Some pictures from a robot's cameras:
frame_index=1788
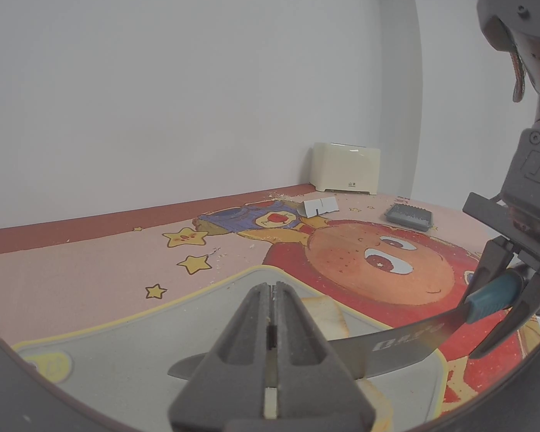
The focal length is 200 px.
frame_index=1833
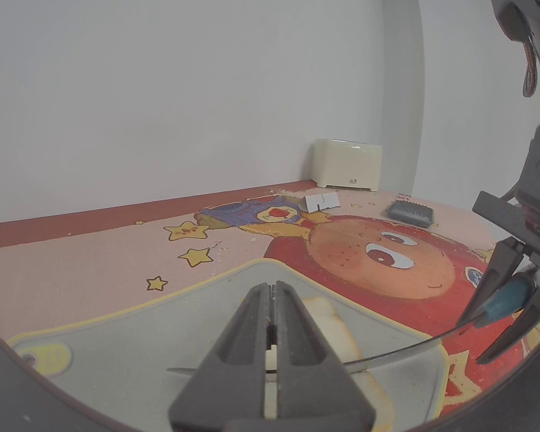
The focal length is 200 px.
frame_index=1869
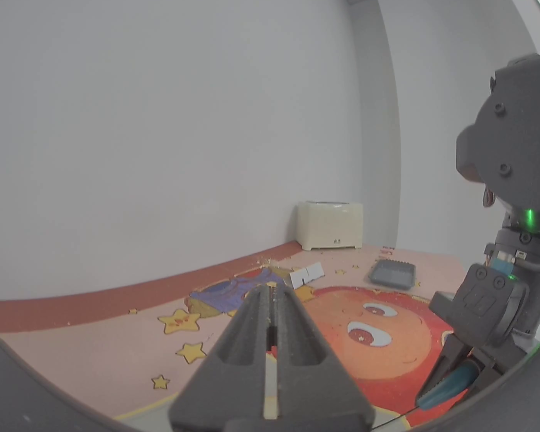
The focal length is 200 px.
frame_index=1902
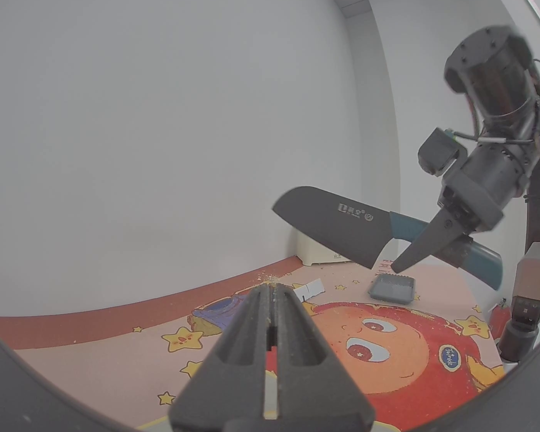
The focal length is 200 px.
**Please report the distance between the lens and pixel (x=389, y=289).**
46.4 cm

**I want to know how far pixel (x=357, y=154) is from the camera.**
132.4 cm

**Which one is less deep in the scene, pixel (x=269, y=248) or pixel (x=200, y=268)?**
pixel (x=200, y=268)

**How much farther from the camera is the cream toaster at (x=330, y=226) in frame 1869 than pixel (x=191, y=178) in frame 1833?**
26.4 cm

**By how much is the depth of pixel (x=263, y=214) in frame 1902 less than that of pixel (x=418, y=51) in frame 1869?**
24.4 cm

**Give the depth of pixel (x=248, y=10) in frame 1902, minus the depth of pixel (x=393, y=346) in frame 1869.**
25.7 cm

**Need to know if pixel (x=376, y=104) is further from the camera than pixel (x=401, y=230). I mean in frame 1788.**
yes

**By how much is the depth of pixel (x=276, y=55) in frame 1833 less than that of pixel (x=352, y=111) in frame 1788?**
40.4 cm

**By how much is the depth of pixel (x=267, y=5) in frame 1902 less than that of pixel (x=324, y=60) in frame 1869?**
28.6 cm

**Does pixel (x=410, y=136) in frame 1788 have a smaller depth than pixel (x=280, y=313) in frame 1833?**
no

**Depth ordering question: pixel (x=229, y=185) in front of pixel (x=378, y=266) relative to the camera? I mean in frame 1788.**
no

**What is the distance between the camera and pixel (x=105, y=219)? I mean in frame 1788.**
28.8 cm

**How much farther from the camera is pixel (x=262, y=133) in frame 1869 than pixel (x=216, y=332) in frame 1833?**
45.2 cm

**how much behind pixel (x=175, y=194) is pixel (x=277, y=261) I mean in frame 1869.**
16.7 cm

